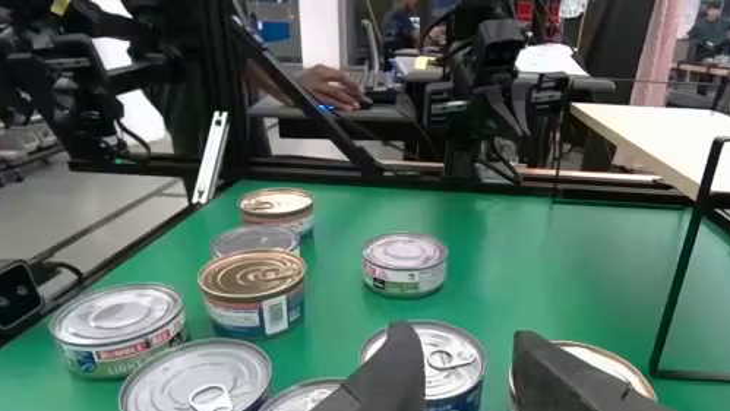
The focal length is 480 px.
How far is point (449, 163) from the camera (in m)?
0.752
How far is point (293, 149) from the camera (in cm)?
87.7
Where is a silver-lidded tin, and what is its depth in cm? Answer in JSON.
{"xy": [297, 400], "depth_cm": 29.4}
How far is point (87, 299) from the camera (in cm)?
36.7
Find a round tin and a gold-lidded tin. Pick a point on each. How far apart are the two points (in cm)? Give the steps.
Round tin: pixel (193, 394), depth ≈ 29.1 cm
Gold-lidded tin: pixel (252, 280), depth ≈ 39.1 cm
Gap across the image ≈ 6.7 cm
Depth gap = 39.1 - 29.1 = 10.0 cm
Straight-line distance = sqrt(gap across the image^2 + depth gap^2) = sqrt(6.7^2 + 10.0^2) = 12.0 cm
